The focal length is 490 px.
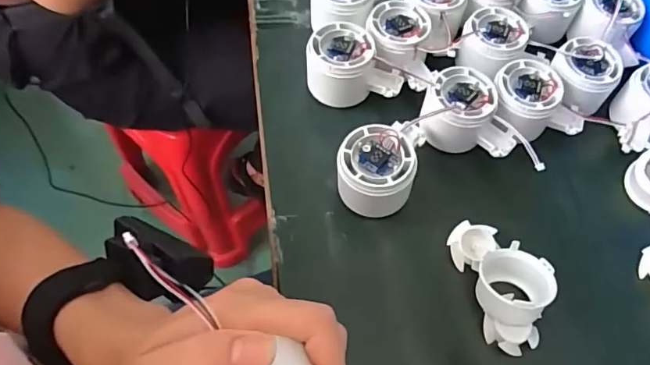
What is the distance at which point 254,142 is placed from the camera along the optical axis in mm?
942

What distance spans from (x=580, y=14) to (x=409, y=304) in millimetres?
328

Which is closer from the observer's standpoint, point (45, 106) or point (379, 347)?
point (379, 347)

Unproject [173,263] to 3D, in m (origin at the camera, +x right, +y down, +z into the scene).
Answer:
(-0.089, 0.049, 0.301)

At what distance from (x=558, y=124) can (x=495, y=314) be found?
18.3cm

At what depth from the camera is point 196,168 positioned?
0.852 meters

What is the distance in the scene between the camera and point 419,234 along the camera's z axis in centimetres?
38.3

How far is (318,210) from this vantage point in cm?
39.1

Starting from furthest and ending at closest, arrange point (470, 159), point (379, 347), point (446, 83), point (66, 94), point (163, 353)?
point (66, 94)
point (470, 159)
point (446, 83)
point (379, 347)
point (163, 353)

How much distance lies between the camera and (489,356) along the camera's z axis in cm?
33.5

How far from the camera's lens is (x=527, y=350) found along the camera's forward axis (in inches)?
13.19

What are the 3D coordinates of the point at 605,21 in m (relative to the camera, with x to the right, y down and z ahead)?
(0.265, -0.152, 0.440)

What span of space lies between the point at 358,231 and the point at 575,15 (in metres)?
0.303

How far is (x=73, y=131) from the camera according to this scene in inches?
48.84

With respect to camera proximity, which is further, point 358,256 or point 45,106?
point 45,106

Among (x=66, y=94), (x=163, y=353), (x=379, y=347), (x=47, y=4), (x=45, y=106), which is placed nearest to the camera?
(x=163, y=353)

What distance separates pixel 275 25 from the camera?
488 millimetres

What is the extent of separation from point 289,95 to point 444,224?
185 mm

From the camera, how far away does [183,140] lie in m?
0.821

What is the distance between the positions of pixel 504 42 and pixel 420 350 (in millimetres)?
275

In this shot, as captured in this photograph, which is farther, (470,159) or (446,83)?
(470,159)

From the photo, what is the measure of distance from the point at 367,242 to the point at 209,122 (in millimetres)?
396

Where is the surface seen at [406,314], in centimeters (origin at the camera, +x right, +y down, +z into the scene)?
(6.1, 9.8, 35.5)
